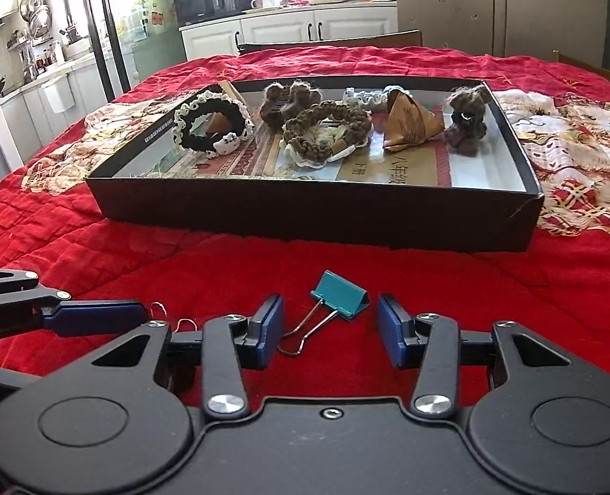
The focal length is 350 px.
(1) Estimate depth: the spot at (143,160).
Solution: It's roughly 12.1in from the lens.
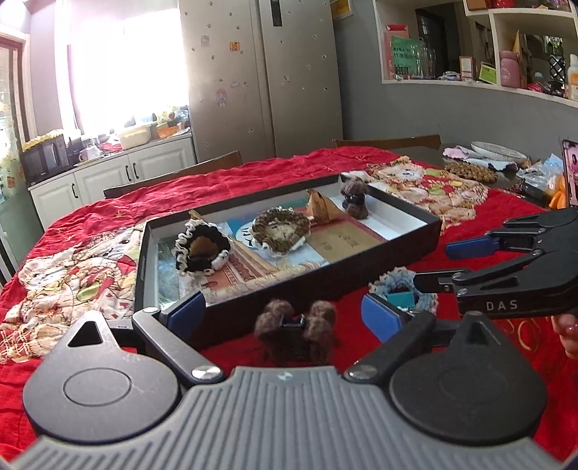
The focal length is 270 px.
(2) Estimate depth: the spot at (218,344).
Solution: It's roughly 8.0in from the lens.
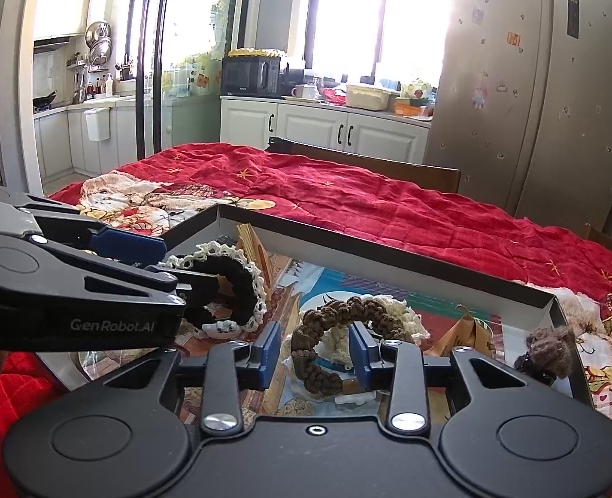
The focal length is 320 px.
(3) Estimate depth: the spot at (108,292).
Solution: It's roughly 3.6in from the lens.
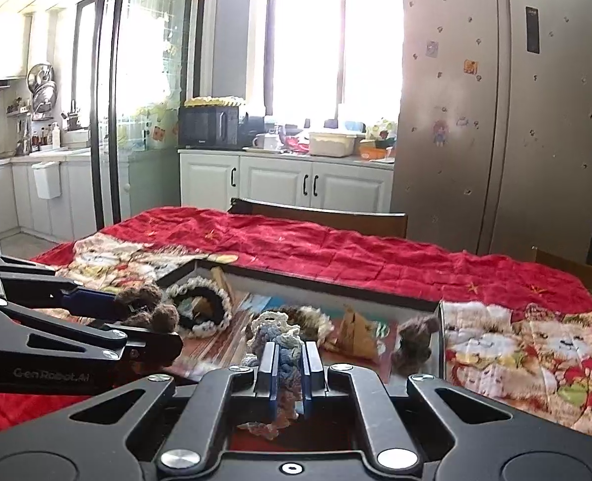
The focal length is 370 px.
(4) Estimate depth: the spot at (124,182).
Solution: It's roughly 80.9in from the lens.
